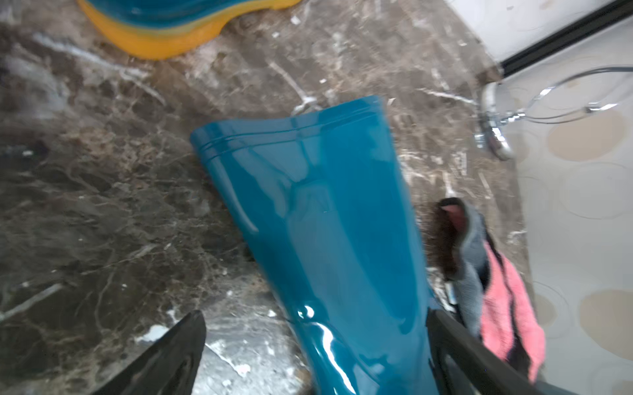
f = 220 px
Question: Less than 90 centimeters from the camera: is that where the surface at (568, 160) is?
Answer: Yes

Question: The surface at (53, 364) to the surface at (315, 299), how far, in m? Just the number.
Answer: 0.129

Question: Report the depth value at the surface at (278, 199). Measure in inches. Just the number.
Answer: 5.7

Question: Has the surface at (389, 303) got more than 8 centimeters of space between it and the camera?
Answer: Yes

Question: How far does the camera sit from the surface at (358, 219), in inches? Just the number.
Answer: 7.1

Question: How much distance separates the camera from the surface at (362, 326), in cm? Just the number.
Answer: 16.0

